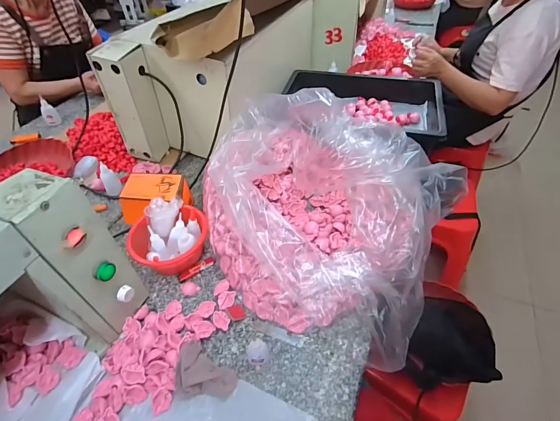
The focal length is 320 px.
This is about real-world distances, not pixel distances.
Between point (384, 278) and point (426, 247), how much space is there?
7.75 inches

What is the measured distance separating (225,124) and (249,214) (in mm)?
282

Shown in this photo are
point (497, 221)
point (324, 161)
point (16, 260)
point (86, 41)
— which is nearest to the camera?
point (16, 260)

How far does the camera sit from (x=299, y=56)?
1.18 meters

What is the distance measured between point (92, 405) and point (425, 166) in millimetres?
775

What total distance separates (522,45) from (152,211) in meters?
1.11

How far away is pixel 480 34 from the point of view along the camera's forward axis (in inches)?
43.45

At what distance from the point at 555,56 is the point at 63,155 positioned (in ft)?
4.94

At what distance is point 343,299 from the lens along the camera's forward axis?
20.83 inches

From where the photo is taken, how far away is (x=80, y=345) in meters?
0.52

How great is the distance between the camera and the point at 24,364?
48.7cm

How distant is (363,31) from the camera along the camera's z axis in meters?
1.42

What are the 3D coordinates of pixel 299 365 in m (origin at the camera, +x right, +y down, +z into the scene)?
(0.031, 0.245, 0.514)

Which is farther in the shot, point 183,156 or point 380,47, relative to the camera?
point 380,47

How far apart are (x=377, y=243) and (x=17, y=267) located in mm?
519

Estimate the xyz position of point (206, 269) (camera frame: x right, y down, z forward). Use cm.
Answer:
(-14.7, 11.8, 64.7)

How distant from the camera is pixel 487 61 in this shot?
1052 millimetres

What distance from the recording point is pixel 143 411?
477 millimetres

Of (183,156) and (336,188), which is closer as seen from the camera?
(336,188)

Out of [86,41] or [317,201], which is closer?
[317,201]

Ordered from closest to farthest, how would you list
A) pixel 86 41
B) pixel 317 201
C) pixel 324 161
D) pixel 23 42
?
pixel 317 201
pixel 324 161
pixel 23 42
pixel 86 41

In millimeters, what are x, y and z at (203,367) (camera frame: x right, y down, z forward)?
(-116, 236, 487)

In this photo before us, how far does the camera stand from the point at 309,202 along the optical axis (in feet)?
2.49
